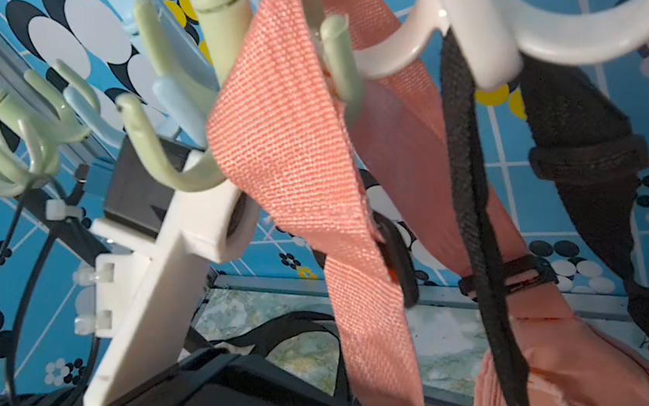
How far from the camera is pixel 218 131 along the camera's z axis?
136 millimetres

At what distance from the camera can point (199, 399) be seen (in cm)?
16.4

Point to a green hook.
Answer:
(215, 13)

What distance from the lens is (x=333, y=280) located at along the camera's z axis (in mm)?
173

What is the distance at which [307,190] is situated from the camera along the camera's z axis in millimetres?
135

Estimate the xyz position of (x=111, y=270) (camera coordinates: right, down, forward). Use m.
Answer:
(-0.077, 0.022, 0.182)

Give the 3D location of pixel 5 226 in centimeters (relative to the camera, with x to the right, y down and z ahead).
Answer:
(-45.1, 3.0, 70.2)

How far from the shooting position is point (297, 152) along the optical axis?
129 millimetres

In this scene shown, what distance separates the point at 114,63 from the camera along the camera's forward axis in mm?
624

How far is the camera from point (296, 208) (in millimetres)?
141

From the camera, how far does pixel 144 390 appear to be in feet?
0.568
